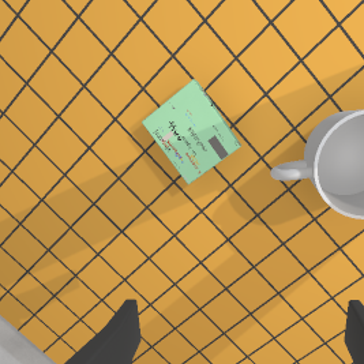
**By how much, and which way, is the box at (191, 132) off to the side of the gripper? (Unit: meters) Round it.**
left 0.05

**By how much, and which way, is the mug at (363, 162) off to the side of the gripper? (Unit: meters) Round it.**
right 0.13

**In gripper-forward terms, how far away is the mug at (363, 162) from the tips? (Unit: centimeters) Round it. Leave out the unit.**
25

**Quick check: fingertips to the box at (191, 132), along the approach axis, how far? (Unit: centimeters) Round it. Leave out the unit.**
24

